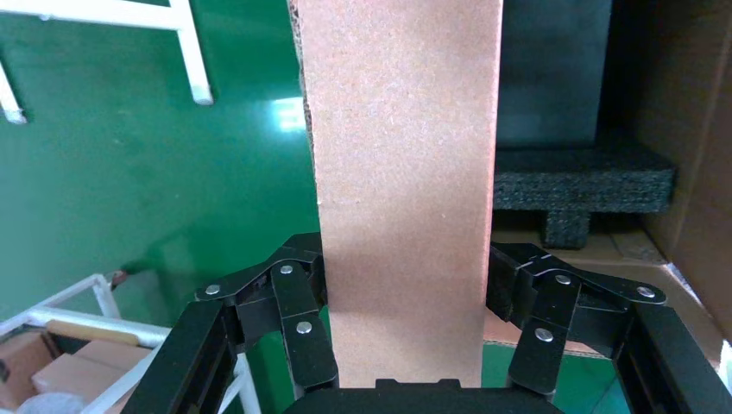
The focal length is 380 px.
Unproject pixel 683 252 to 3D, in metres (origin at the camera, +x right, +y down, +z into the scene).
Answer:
(0.283, 0.036, 0.333)

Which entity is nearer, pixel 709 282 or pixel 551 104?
pixel 709 282

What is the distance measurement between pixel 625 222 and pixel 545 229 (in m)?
0.121

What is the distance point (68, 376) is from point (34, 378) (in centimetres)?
10.9

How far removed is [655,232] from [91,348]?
158.1 centimetres

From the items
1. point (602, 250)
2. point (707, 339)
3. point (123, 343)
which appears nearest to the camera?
point (707, 339)

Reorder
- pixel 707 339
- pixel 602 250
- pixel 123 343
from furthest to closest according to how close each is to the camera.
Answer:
1. pixel 123 343
2. pixel 602 250
3. pixel 707 339

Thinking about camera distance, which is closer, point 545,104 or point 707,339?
point 707,339

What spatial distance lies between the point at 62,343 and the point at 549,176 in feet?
5.889

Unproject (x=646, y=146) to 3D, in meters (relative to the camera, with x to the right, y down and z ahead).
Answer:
(0.293, -0.069, 0.390)

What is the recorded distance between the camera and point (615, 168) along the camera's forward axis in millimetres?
344

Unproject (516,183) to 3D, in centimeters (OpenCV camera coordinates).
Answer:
(14.7, -2.8, 36.9)

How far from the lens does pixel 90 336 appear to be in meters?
1.347

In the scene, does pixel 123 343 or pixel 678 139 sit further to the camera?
pixel 123 343

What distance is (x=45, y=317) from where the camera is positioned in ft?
4.794

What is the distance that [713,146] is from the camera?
0.297m

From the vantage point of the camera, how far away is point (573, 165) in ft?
1.216

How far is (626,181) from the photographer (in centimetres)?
33.7

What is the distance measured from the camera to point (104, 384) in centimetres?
110.4

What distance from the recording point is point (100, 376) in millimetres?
1135

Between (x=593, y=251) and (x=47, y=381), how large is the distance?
149.7cm

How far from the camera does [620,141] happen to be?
0.416 meters

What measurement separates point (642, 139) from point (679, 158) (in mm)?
69
